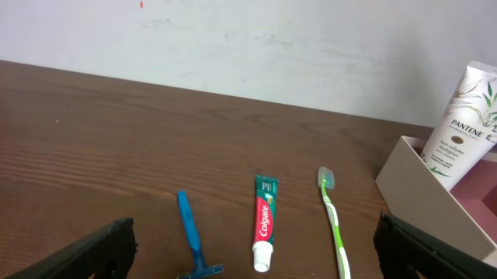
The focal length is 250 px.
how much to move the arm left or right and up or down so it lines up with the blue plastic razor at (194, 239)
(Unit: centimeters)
Approximately 5.7 centimetres to the left and 13.4 centimetres down.
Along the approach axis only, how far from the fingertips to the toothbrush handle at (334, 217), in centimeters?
Approx. 17.5 centimetres.
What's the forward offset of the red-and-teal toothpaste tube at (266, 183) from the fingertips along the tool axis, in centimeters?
Around 21.9 centimetres forward.
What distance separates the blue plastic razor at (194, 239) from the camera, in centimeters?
I'd say 26.0 centimetres.
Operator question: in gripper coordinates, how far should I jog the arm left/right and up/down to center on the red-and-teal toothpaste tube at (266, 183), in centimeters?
In the tool frame, pointing the fingers straight at the red-and-teal toothpaste tube at (266, 183) calls for a shift of 2.3 centimetres to the right and 13.7 centimetres down.
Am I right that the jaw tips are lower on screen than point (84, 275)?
No.
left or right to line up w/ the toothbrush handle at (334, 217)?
I'd say right.
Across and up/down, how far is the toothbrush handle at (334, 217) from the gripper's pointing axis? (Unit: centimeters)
In the gripper's frame, pointing the fingers straight at the toothbrush handle at (334, 217) calls for a shift of 10.7 centimetres to the right and 15.8 centimetres down.
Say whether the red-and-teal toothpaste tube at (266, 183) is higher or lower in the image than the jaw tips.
In the image, the red-and-teal toothpaste tube at (266, 183) appears higher than the jaw tips.
